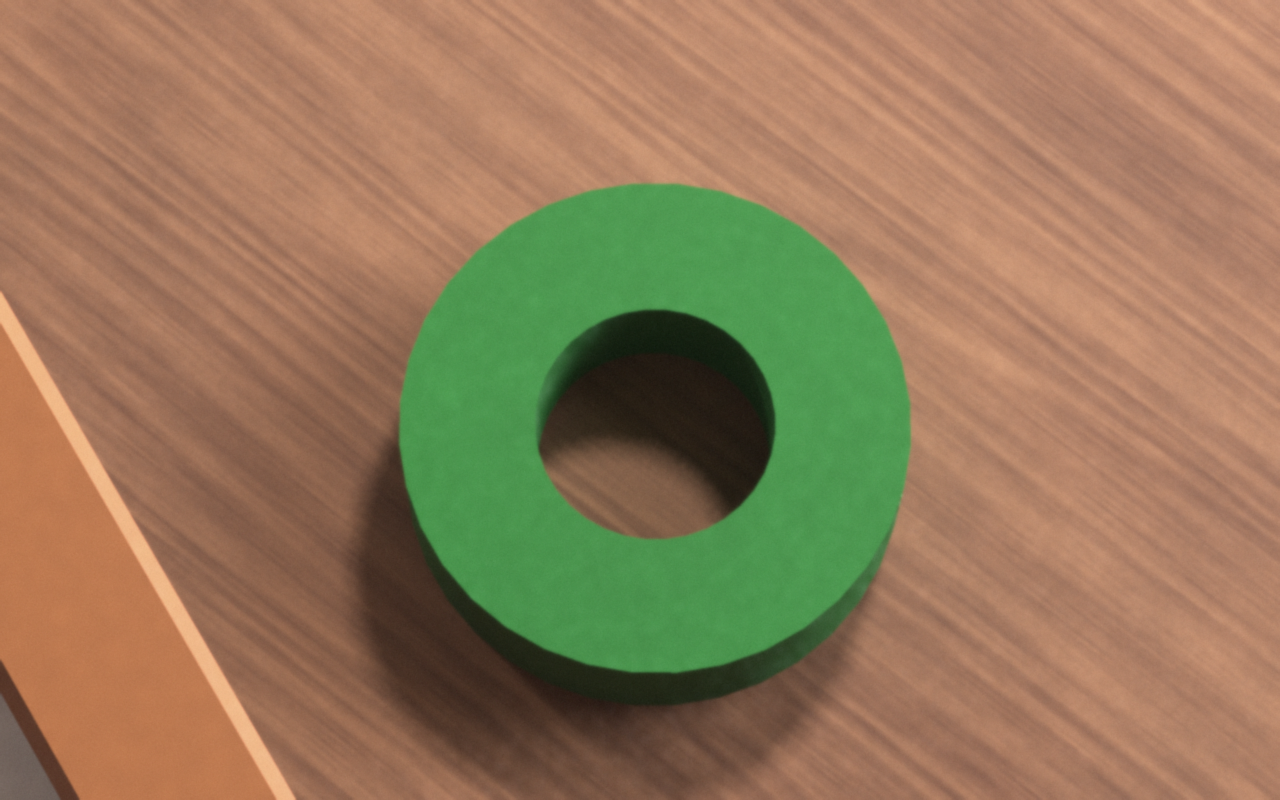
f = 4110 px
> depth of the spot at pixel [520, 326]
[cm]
54.9 centimeters.
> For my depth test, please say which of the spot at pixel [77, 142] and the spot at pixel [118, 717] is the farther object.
The spot at pixel [77, 142].
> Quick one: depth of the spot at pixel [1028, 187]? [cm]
57.6 centimeters.
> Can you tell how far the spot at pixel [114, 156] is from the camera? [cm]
57.6 centimeters.
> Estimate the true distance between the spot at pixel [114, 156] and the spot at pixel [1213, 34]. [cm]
15.6 centimeters.
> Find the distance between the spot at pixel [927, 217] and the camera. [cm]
57.5 centimeters.
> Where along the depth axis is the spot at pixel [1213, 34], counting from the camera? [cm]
58.3 centimeters.
